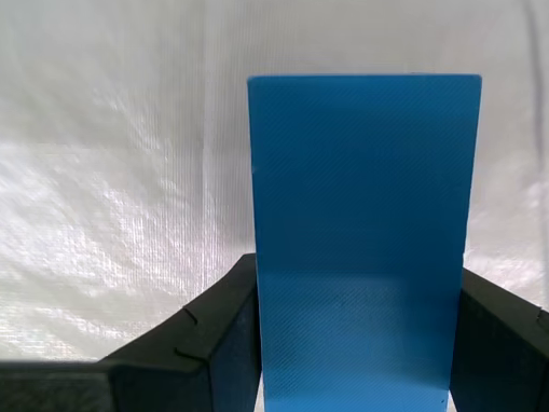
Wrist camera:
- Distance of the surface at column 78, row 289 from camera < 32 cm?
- yes
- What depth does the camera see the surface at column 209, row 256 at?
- Around 15.5 cm.
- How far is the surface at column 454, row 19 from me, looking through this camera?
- 13.5 cm.
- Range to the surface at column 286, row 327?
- I'd estimate 8.4 cm.
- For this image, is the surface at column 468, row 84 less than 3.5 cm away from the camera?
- no
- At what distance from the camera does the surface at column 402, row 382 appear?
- Somewhere near 8.7 cm.
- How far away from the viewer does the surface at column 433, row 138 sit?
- Its depth is about 7.3 cm.
